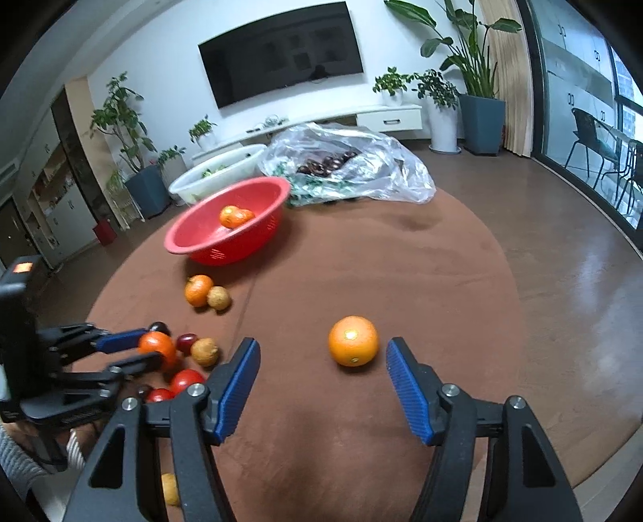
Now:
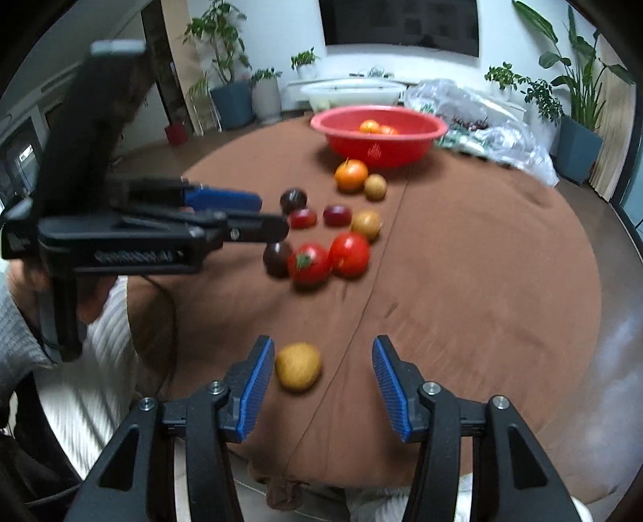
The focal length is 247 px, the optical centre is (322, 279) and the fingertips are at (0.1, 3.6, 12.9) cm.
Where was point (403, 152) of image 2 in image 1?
[245, 244]
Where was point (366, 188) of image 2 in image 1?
[209, 303]
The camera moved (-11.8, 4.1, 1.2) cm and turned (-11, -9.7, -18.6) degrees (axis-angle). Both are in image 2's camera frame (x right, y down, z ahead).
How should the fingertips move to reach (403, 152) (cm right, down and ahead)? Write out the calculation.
Same point in image 1: (245, 244)
Lens distortion: too large to triangulate
Estimated depth ~ 26.2 cm
Right of the camera ~ 9.9 cm
Down from the camera ~ -15.5 cm
From the fingertips = (right, down, depth) - fingertips = (9.9, -15.5, 26.2) - (0.1, 3.6, 12.9) = (9.8, -19.1, 13.3) cm
Between the fingers? no
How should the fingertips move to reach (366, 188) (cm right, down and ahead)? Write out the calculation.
Same point in image 1: (209, 303)
Lens distortion: too large to triangulate
Estimated depth ~ 24.3 cm
Right of the camera ~ 4.6 cm
Down from the camera ~ -9.4 cm
From the fingertips = (right, down, depth) - fingertips = (4.6, -9.4, 24.3) - (0.1, 3.6, 12.9) = (4.5, -13.0, 11.4) cm
Between the fingers? no
